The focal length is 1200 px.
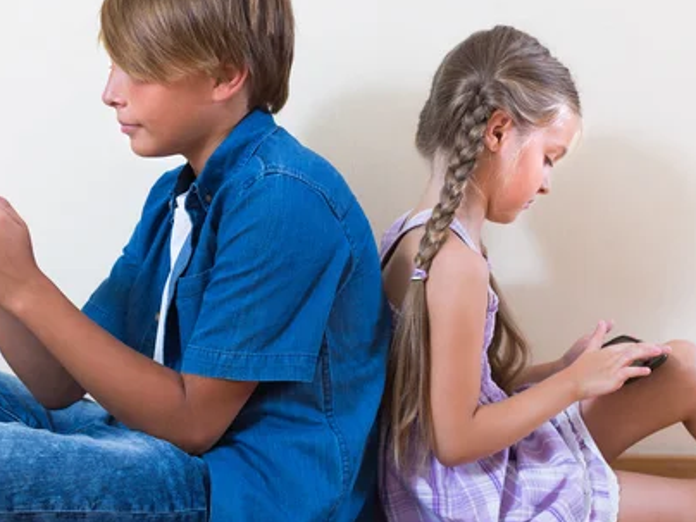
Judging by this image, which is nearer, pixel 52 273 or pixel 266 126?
pixel 266 126

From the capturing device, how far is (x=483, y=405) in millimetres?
1300

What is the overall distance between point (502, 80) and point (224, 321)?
42 centimetres

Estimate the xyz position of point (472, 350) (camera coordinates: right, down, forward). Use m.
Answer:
(0.13, 0.09, 1.24)

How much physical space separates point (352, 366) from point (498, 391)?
22 centimetres

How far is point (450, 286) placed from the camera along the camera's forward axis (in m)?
1.24

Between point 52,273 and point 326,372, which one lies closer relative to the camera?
point 326,372

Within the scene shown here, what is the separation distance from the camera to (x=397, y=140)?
61.1 inches

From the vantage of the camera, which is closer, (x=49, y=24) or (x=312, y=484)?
(x=312, y=484)

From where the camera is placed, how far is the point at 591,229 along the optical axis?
1.60 metres

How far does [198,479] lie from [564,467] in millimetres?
416

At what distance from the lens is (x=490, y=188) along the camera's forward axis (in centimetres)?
132

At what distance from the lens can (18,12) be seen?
1.49 metres

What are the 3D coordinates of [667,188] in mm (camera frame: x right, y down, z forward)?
(427, -97, 1604)

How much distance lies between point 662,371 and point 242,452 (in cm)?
52

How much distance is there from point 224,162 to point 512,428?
40 centimetres

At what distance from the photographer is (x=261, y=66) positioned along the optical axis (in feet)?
3.98

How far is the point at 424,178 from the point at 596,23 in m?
0.31

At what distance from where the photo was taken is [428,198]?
1.34 meters

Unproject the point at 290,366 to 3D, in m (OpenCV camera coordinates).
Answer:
(-0.05, 0.10, 1.13)

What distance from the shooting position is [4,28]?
1.49 meters
